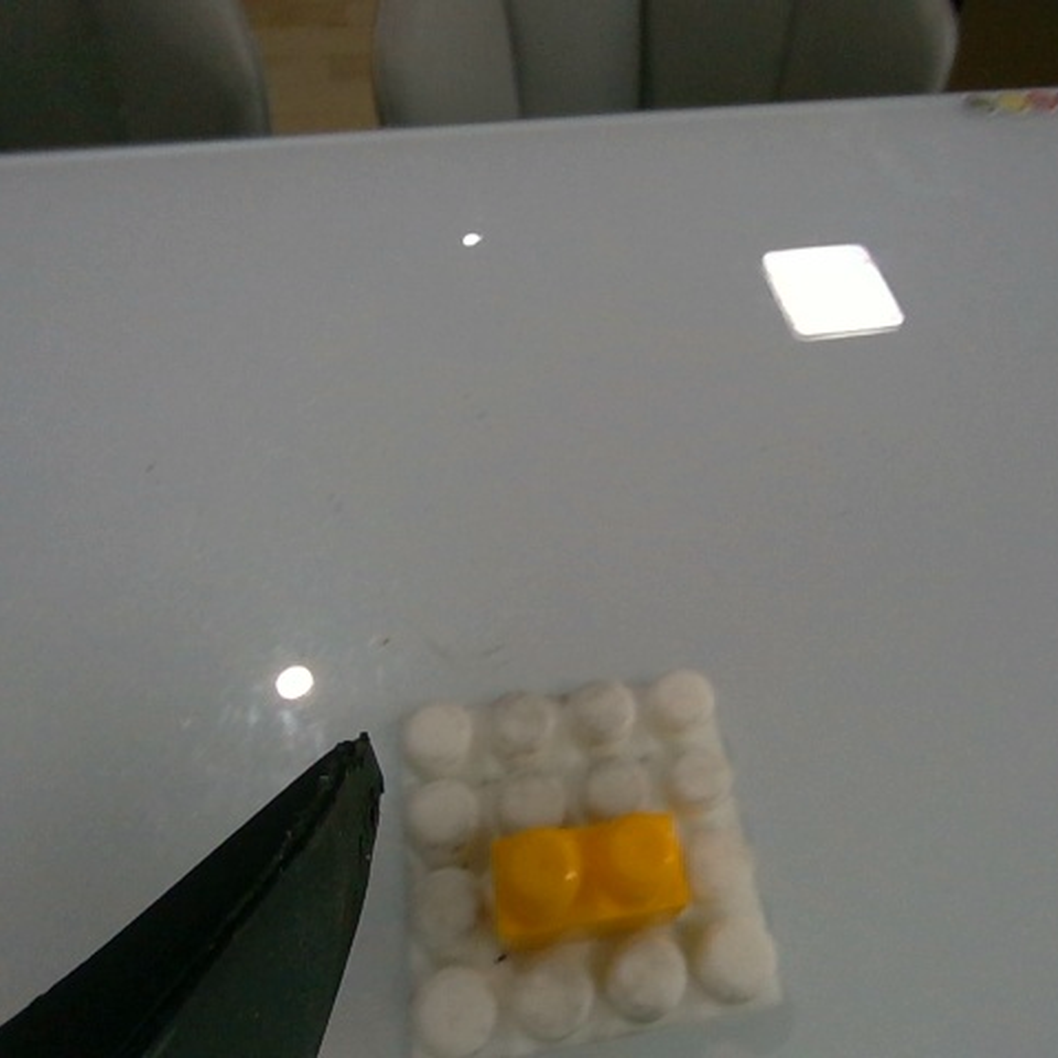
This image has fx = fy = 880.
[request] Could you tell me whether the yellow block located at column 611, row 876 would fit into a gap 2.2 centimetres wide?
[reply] No
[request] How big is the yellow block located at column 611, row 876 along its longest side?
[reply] It's about 6.0 centimetres long.
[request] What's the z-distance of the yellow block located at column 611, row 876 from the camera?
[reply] It's about 27.4 centimetres away.
